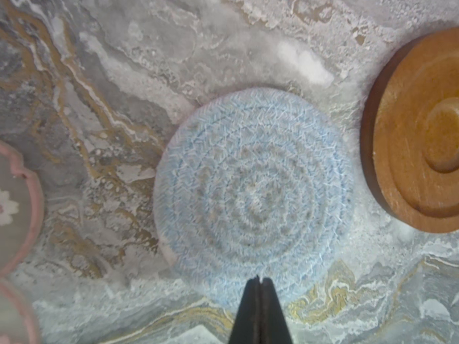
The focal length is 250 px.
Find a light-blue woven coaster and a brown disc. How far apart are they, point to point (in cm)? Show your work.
Light-blue woven coaster: at (252, 205), depth ≈ 12.9 cm
Brown disc: at (443, 115), depth ≈ 14.4 cm
Offset across the image ≈ 12.1 cm
Depth offset = 14.4 - 12.9 = 1.5 cm
Total distance = √(offset across the image² + depth offset²) = √(12.1² + 1.5²) = 12.2 cm
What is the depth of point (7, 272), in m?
0.11
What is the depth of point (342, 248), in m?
0.15
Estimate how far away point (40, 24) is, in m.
0.10
